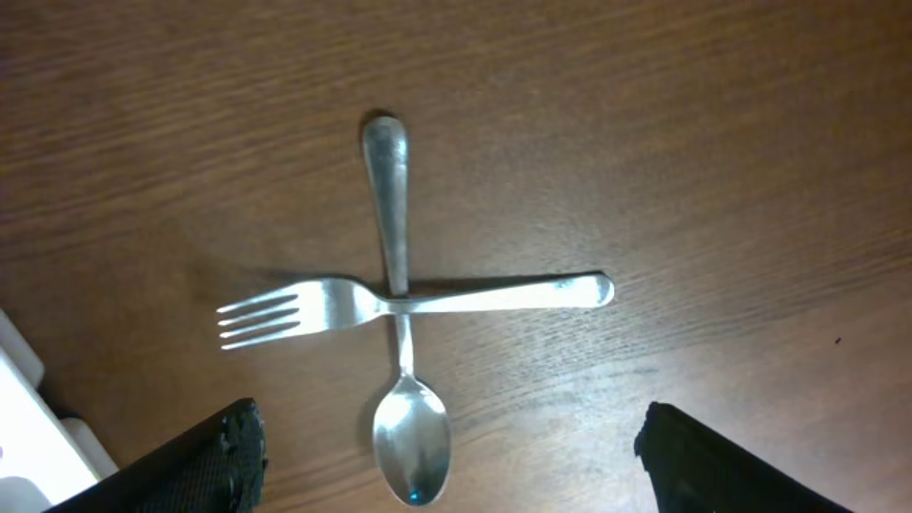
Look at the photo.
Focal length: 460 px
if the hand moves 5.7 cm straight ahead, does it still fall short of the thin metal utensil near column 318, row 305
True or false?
True

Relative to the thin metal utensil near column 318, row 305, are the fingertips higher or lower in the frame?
Lower

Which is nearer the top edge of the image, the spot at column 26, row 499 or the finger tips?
The finger tips

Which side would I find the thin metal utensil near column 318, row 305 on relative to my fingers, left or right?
Left

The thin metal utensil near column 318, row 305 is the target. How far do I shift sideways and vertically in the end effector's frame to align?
Left 6.2 cm and down 3.8 cm

